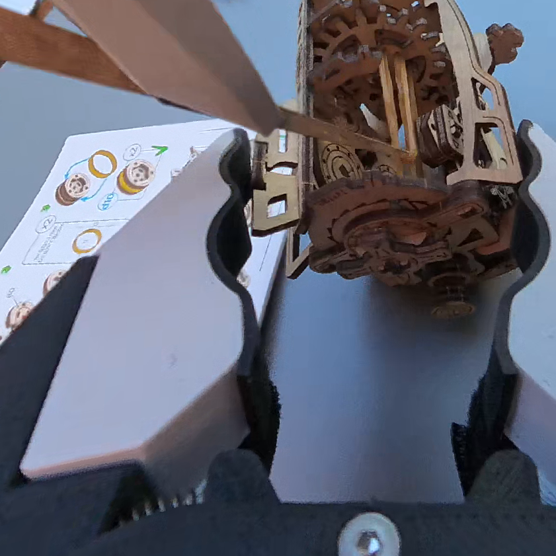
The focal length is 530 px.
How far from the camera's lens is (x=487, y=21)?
209 mm

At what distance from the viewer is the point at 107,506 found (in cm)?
6.8

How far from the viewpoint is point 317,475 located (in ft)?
0.57

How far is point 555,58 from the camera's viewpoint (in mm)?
187

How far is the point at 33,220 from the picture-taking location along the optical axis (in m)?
0.28

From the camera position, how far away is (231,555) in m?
0.06

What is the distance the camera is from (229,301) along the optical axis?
0.285ft

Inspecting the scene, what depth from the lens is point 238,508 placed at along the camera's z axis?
6.0cm

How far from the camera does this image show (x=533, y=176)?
100 mm
